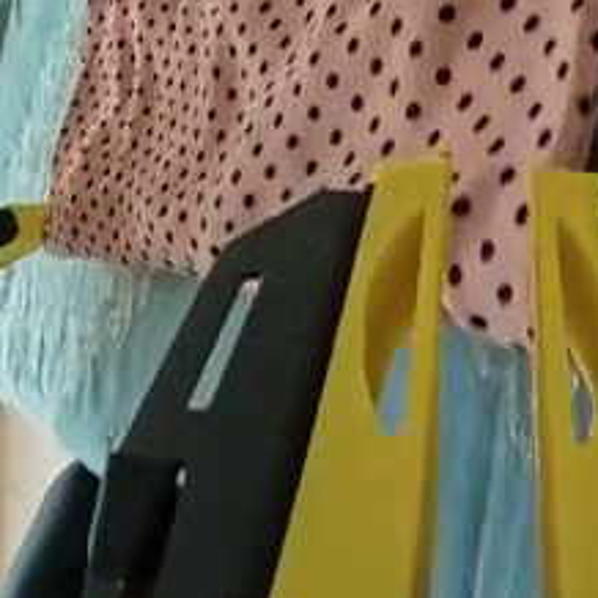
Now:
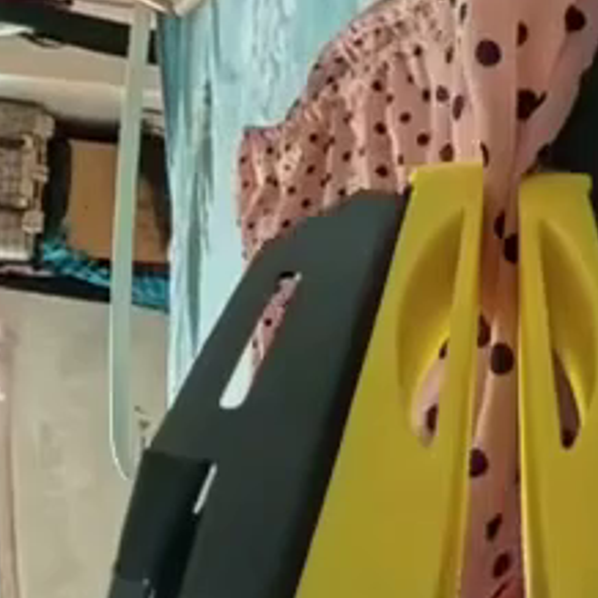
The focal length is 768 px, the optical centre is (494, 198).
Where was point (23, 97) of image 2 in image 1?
out of view
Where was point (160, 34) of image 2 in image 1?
out of view
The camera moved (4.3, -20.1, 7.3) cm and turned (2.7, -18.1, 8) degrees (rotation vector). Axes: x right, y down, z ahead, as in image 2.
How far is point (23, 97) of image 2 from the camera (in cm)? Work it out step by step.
In image 1: out of view, so can't triangulate
Estimated depth: about 251.1 cm
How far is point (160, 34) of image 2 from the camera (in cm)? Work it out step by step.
In image 1: out of view, so can't triangulate
Estimated depth: about 140.3 cm
